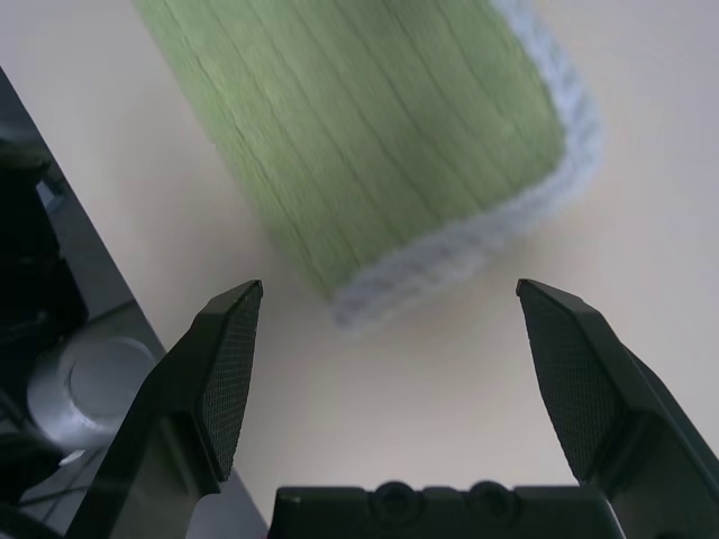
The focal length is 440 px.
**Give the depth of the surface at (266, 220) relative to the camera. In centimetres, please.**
~17.3 cm

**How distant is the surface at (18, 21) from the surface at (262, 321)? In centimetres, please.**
~16.1 cm

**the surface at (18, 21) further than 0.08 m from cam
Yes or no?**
yes

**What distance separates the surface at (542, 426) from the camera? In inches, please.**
~6.7 in

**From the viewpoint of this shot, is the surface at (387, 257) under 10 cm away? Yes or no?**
no

